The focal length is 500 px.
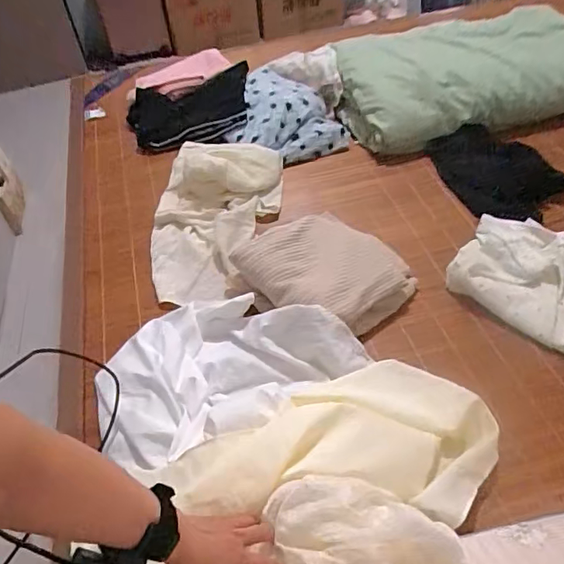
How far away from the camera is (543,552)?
53.0 centimetres

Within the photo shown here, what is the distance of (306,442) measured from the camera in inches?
24.24

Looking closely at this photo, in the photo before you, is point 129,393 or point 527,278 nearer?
point 129,393

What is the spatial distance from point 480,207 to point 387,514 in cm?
71.7

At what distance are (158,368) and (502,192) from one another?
760mm

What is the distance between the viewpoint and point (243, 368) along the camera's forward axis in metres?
0.77

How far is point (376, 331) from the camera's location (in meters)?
0.83

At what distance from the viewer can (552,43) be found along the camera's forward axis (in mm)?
1281

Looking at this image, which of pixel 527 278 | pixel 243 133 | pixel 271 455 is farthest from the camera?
pixel 243 133

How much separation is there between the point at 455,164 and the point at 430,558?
0.80 meters

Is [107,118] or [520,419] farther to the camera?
[107,118]

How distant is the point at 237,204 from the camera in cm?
103.6

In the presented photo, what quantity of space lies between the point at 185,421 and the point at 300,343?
204 mm

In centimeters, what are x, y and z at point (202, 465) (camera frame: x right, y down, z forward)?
(-9.9, 22.8, 62.0)

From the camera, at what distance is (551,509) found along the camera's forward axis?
0.63 meters

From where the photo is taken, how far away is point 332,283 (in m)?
0.81

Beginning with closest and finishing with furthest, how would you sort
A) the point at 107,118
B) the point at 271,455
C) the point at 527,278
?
the point at 271,455 → the point at 527,278 → the point at 107,118

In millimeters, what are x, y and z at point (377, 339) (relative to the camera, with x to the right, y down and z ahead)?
(155, 94, 816)

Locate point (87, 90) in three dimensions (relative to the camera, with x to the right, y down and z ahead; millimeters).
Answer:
(-579, -569, 1458)

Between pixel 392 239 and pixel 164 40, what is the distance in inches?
84.58

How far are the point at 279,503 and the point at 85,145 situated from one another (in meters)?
1.15

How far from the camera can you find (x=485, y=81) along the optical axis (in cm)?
119.8

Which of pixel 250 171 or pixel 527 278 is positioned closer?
pixel 527 278
